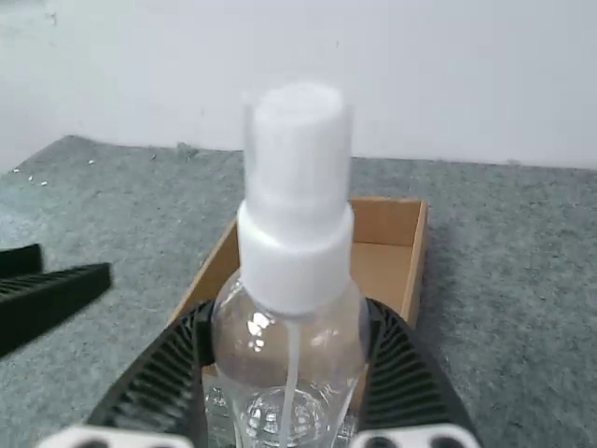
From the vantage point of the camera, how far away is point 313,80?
0.454 meters

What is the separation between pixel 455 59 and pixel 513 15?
0.056m

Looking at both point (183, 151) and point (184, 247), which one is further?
point (183, 151)

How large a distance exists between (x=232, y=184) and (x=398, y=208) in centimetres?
22.5

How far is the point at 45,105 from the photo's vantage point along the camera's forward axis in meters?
0.643

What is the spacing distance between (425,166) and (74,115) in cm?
52.2

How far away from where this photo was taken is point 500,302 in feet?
1.004

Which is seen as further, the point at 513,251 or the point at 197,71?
the point at 197,71

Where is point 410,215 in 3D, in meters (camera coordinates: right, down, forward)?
(0.084, -0.008, 0.340)

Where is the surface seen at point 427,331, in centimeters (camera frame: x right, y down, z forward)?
(8.5, 7.6, 29.8)

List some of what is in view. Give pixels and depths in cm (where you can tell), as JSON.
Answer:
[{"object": "box", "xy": [403, 245], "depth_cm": 36.2}, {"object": "bottle", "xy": [284, 350]}]

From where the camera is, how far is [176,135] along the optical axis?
58.1 centimetres

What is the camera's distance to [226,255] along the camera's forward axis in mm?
337

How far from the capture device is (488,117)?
1.350 ft

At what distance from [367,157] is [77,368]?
351 mm

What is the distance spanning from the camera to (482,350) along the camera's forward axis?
28.1cm

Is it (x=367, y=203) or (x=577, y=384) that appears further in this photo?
(x=367, y=203)

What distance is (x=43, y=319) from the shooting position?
199 mm
